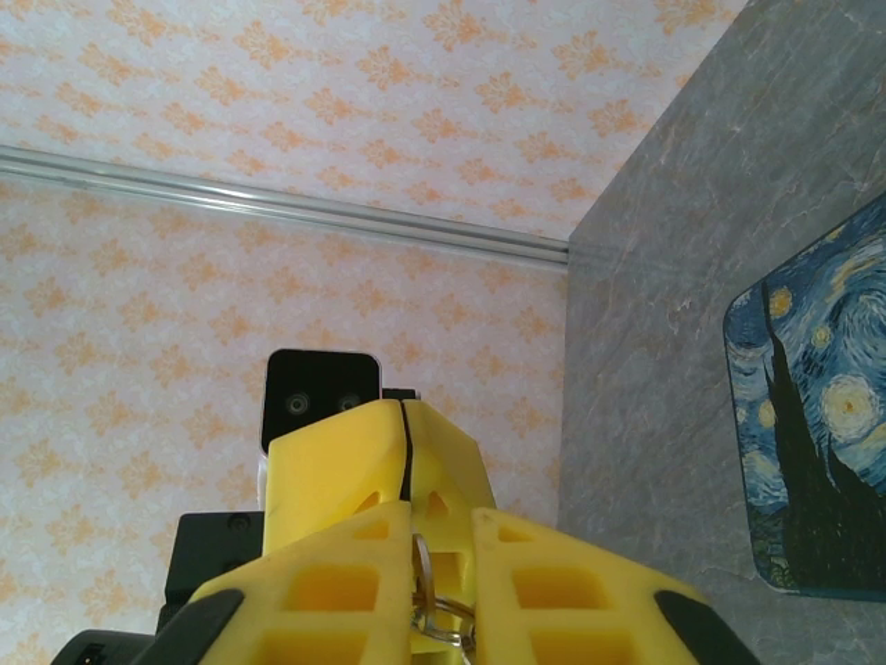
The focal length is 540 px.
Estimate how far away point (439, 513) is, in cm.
10.4
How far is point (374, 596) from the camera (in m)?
0.07
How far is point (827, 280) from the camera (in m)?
0.20
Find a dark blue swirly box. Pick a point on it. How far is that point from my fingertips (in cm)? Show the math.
Where the fingertips would meet: pixel (450, 531), depth: about 9.3 cm
Dark blue swirly box: pixel (816, 430), depth: about 19.9 cm
Ahead = object depth - fingertip depth = 19.9 - 9.3 = 10.6 cm
Right of the fingertips: about 13.6 cm
Down from the fingertips: about 0.3 cm
Straight-line distance = sqrt(ahead^2 + right^2 + down^2) = sqrt(10.6^2 + 13.6^2 + 0.3^2) = 17.2 cm
